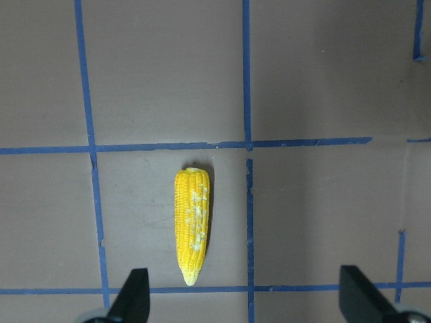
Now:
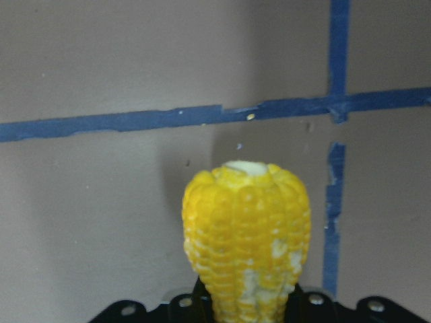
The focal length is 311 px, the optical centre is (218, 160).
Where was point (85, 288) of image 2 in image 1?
[152, 212]
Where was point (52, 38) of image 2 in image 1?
[154, 115]
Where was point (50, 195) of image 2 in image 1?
[145, 171]
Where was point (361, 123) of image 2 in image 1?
[265, 150]
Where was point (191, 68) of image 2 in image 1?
[202, 127]
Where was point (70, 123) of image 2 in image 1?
[156, 144]
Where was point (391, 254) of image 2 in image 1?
[281, 206]
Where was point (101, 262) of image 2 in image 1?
[161, 201]
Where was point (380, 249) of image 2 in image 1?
[276, 203]
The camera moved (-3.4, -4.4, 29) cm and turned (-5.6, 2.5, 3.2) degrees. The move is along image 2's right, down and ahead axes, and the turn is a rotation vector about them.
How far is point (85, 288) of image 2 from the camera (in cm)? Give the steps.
Same point in image 1: (152, 212)
Lens distortion: small
Without the rotation = (152, 212) rotated by (5.6, -2.5, -3.2) degrees = (141, 185)
Disparity in y = 185 - 288 = -103 px
Pixels from centre = 185 - 160 = 25 px
Depth = (focal length * move down - pixels from centre * move ahead) / disparity = (311 * (-4.4) - 25 * 29) / (-103) = (-1368.4 - 725) / (-103) = -2093.4 / (-103) = 20.3 cm
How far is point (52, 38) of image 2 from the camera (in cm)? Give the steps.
Same point in image 1: (154, 115)
Lens distortion: small
Without the rotation = (154, 115) rotated by (5.6, -2.5, -3.2) degrees = (135, 87)
Disparity in x = 135 - 52 = 83 px
Pixels from centre = 135 - 218 = -83 px
Depth = (focal length * move right - pixels from centre * move ahead) / disparity = (311 * (-3.4) - (-83) * 29) / 83 = (-1057.4 - (-2407)) / 83 = 1349.6 / 83 = 16.3 cm
